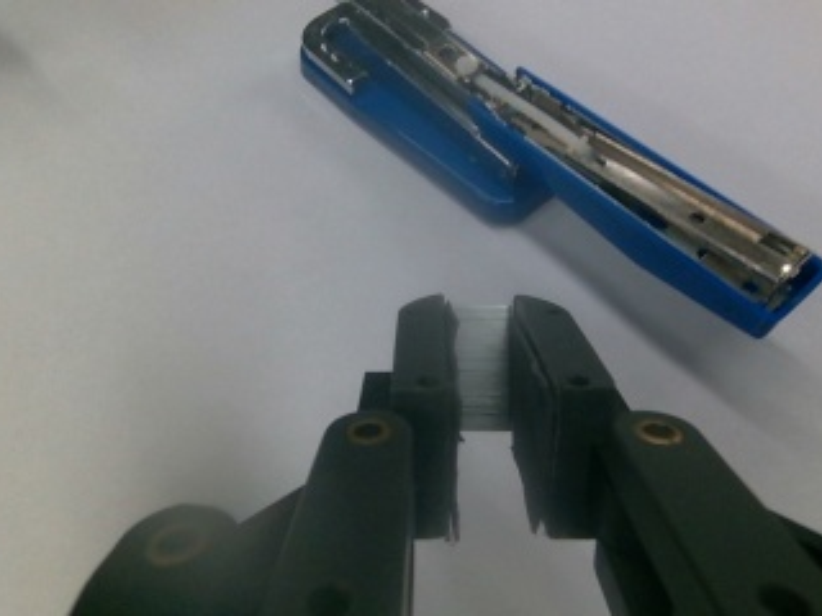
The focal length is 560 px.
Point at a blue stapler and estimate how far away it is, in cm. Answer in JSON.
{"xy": [509, 142], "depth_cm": 18.1}
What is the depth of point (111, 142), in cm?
24.1
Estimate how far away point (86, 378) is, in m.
0.187
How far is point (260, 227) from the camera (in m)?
0.209
